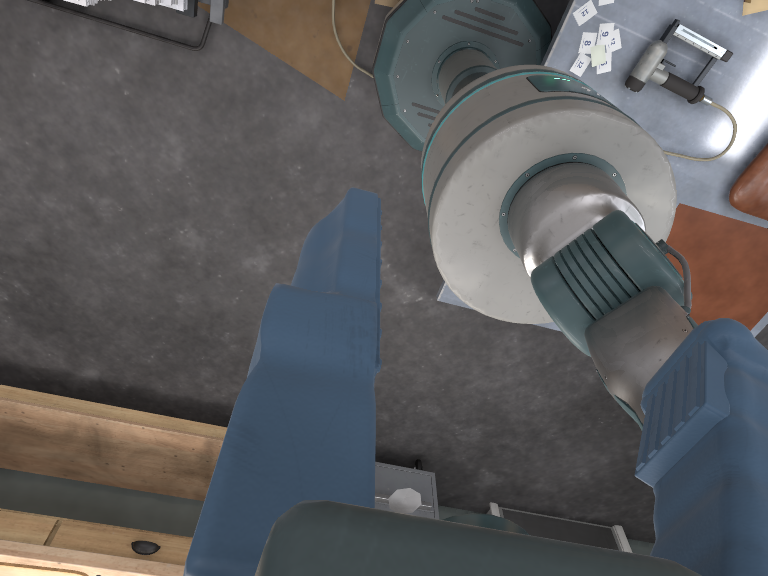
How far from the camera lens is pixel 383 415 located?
8.540 feet

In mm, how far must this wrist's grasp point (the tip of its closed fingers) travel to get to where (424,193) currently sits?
724

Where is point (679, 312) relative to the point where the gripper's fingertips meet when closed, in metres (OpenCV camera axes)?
(0.261, 0.034, 0.291)

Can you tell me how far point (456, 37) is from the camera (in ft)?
4.633

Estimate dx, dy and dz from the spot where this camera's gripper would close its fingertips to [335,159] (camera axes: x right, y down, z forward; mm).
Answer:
(-169, -446, 1671)

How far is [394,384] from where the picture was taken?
2475mm

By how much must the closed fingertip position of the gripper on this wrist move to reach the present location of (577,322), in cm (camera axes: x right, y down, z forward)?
(20.4, 4.9, 37.4)

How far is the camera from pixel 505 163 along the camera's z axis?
664 mm

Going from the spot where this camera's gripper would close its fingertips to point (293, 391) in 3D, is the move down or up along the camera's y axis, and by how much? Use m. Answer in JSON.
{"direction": "down", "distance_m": 0.028}

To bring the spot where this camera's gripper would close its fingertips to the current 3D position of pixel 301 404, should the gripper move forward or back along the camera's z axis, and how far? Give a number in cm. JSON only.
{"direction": "back", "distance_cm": 7.8}

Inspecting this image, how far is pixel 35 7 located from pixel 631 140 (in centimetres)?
176.7

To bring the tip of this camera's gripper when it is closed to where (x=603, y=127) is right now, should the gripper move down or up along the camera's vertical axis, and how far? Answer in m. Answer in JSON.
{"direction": "up", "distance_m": 0.188}

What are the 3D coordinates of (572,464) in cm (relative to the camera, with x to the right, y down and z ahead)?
(105.1, 98.4, 284.0)

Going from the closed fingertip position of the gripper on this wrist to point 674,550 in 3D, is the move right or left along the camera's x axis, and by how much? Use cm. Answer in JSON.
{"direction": "right", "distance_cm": 6.0}

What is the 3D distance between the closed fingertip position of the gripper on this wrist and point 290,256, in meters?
1.944

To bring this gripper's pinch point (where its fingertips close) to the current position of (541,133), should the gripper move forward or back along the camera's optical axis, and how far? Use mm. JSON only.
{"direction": "forward", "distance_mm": 491}

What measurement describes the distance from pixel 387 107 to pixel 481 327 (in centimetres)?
110.6

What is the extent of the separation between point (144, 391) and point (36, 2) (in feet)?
5.515

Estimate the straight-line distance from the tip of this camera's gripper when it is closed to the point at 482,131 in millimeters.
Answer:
575

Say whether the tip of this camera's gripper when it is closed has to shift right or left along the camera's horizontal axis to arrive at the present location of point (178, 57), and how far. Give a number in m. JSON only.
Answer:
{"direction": "left", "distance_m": 0.651}
